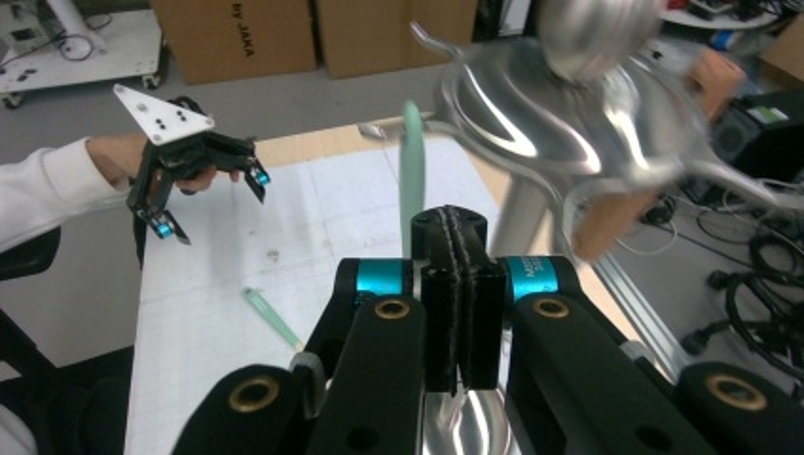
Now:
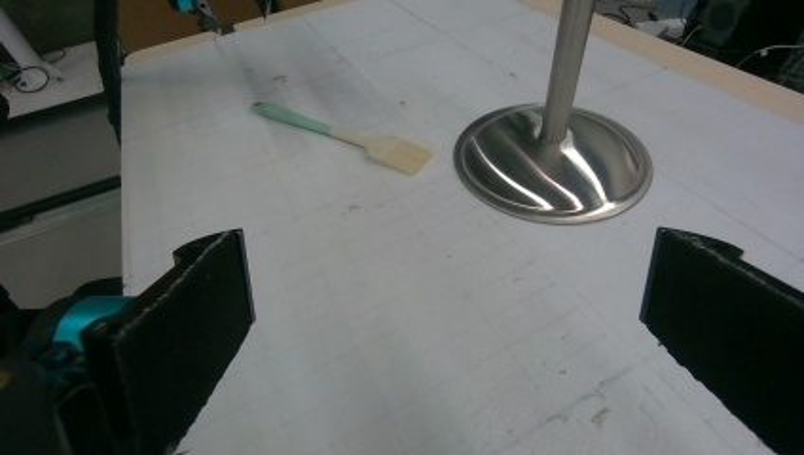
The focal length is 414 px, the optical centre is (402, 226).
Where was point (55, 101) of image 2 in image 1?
[95, 76]
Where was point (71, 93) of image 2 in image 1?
[110, 70]
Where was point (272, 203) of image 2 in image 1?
hidden
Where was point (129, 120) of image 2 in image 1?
[148, 275]
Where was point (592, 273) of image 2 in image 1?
out of view
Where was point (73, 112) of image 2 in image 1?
[109, 87]
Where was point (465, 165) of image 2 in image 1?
hidden
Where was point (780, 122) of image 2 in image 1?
hidden
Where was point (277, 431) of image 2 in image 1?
out of view
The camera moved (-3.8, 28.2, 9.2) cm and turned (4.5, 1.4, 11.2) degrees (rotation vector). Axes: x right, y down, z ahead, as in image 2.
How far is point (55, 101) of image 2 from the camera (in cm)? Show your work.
Same point in image 1: (95, 76)
Lens distortion: small
With the camera's turn undone = (95, 76) rotated by (-4.5, -1.4, -11.2) degrees = (65, 172)
Parallax in y = 172 − 101 = 71 px
Pixels from centre = 172 − 226 = -54 px
Depth = (focal length × move down − pixels from centre × move ahead) ÷ parallax = (414 × 28.2 − (-54) × 9.2) ÷ 71 = (11674.8 − (-496.8)) ÷ 71 = 12171.6 ÷ 71 = 171.4 cm
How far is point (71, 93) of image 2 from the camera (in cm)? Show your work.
Same point in image 1: (110, 70)
Lens distortion: small
With the camera's turn undone = (110, 70) rotated by (-4.5, -1.4, -11.2) degrees = (79, 163)
Parallax in y = 163 − 93 = 70 px
Pixels from centre = 163 − 226 = -63 px
Depth = (focal length × move down − pixels from centre × move ahead) ÷ parallax = (414 × 28.2 − (-63) × 9.2) ÷ 70 = (11674.8 − (-579.6)) ÷ 70 = 12254.4 ÷ 70 = 175.1 cm
